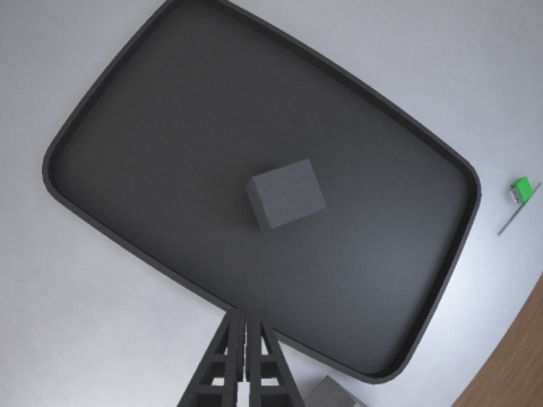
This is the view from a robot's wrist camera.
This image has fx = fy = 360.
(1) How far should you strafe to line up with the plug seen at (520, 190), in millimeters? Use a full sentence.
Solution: To be in line with the plug seen at (520, 190), the fingertips should slide 222 mm right.
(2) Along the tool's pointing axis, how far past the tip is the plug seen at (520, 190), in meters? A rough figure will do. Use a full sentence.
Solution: Only counting the approach direction, the plug seen at (520, 190) is forward of the fingertip plane by 0.13 m.
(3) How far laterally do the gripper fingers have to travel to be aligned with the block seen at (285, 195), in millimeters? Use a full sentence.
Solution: With respect to the gripper tips, the lateral displacement of the block seen at (285, 195) is 18 mm right.
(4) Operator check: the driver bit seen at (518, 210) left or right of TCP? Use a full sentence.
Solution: Relative to the gripper, the driver bit seen at (518, 210) is on the right.
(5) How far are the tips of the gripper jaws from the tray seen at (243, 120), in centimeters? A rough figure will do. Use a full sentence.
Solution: The tray seen at (243, 120) sits 13 cm from the gripper's fingertips.
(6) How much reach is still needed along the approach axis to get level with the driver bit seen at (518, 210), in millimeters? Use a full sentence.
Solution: Along where the gripper points, the separation between its tips and the driver bit seen at (518, 210) is 123 mm.
